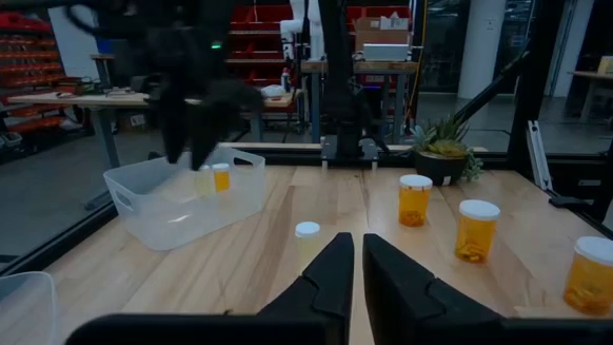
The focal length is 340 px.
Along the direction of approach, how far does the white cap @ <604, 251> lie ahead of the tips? Approx. 19.0 cm.
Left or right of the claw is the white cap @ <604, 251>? right
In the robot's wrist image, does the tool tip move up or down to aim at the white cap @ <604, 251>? Go down to aim at the white cap @ <604, 251>.
